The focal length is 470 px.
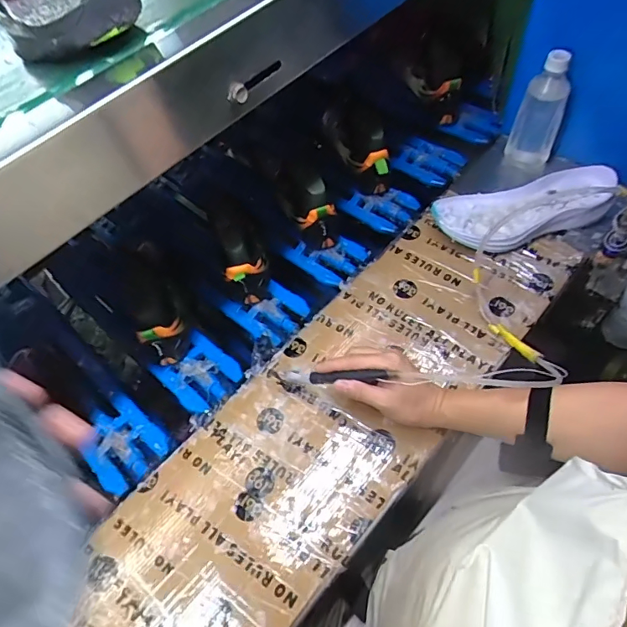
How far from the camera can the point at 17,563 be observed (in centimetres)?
21.7

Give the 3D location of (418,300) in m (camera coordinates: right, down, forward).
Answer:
(0.152, -0.019, 0.687)

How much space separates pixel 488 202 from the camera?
74.5 centimetres

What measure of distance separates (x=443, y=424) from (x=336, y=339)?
7.44 inches

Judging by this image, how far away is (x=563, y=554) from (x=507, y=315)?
1.311 ft

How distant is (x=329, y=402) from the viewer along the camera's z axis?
60.8 cm

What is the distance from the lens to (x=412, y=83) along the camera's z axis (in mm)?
1009

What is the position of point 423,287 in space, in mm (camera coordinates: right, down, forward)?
(162, -37, 696)

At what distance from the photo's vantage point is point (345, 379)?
0.548 metres

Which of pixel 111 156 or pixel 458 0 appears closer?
pixel 458 0

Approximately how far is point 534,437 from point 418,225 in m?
0.378

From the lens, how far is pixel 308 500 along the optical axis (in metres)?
0.548

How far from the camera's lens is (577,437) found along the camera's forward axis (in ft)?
1.597

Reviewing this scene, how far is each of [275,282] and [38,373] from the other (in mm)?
369

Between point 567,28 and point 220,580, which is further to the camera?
point 567,28

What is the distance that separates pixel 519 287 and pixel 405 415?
282mm

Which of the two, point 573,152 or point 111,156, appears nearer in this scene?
point 573,152

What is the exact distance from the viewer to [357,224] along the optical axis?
846 millimetres

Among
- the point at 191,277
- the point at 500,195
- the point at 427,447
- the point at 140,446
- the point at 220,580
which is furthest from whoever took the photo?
the point at 191,277

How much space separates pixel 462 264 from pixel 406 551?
0.410m

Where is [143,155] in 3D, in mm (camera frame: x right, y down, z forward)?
(-326, -304, 912)

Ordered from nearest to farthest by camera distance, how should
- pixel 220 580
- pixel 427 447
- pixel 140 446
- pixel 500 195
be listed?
pixel 220 580 → pixel 427 447 → pixel 140 446 → pixel 500 195

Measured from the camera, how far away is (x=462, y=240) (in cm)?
70.3
